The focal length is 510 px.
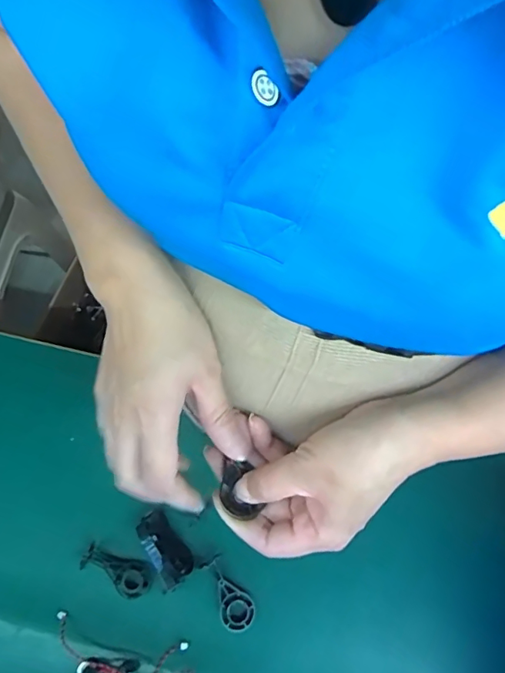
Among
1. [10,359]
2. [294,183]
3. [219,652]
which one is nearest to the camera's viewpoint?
[294,183]

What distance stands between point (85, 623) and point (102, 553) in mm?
55

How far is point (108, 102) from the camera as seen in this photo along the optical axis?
0.178m

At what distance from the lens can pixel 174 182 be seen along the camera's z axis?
18.0 cm

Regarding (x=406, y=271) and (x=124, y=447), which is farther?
(x=124, y=447)

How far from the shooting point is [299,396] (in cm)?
29.8

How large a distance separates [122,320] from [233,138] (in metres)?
0.152

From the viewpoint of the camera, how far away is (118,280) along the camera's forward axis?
281 millimetres

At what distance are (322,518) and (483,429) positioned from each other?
0.321 ft

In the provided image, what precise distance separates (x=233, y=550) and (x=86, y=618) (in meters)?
0.135

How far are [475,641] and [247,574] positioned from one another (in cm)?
20.0

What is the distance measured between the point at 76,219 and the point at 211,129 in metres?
0.153

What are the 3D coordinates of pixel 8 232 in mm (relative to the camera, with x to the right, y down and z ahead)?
(-444, -189, 928)

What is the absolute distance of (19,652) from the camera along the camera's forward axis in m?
0.429

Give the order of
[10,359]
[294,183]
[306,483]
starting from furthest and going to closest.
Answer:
[10,359] → [306,483] → [294,183]

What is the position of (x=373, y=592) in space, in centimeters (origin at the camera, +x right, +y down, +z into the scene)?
(10.7, 22.6, 44.9)

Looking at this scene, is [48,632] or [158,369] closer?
[158,369]

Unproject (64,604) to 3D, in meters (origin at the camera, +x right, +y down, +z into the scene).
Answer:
(-0.163, 0.231, 0.440)

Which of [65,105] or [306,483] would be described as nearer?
[65,105]

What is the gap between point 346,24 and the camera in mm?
143

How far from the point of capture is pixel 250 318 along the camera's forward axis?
28.2 centimetres

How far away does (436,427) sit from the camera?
26.8 cm

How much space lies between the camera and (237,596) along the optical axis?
0.436 m
